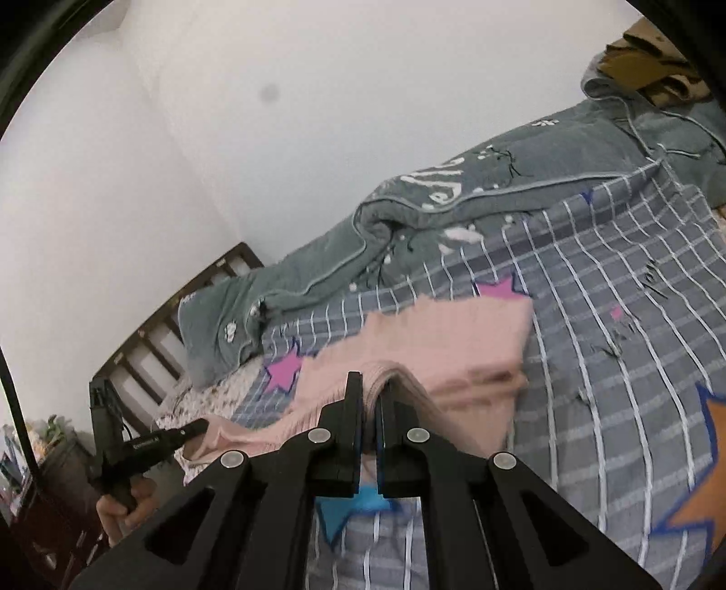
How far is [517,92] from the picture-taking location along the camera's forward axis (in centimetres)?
52.8

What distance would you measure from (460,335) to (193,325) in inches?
35.02

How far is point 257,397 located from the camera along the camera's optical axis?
583 mm

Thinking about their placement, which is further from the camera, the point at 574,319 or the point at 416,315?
the point at 416,315

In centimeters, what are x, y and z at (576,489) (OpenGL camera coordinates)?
(15.9, -13.8, -13.4)

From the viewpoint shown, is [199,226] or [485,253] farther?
[199,226]

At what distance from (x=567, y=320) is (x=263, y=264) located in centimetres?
134.0

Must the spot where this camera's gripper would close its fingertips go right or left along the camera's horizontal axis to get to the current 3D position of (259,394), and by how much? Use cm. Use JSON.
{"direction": "left", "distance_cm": 25.3}

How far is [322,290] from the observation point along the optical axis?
2.223 feet

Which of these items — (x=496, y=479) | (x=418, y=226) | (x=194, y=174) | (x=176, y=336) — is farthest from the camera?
(x=194, y=174)

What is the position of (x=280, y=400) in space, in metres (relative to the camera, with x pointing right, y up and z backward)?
(-0.176, -0.182, -0.517)

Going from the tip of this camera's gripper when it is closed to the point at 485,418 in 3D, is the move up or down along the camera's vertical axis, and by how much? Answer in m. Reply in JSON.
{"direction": "down", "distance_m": 0.067}

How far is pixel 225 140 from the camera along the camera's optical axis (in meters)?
0.95

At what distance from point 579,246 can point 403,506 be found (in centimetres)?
45.4

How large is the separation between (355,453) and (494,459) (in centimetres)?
4.1

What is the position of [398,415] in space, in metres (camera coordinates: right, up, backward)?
(0.010, -0.037, -0.092)

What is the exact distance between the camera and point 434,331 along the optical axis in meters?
0.40

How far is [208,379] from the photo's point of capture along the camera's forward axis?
82.9 cm

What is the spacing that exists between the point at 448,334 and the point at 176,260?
1165mm

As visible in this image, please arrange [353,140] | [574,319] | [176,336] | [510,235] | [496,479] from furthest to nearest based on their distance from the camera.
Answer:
[176,336], [353,140], [510,235], [574,319], [496,479]

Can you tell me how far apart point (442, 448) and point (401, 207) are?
541mm

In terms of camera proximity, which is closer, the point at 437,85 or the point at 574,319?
the point at 574,319

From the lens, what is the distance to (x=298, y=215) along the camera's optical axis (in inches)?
42.93

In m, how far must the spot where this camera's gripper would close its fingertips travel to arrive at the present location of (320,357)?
0.42

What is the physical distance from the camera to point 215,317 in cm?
87.1

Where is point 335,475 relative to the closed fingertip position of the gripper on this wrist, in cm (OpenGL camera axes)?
(-1.0, -1.0, 6.1)

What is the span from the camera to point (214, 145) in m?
0.98
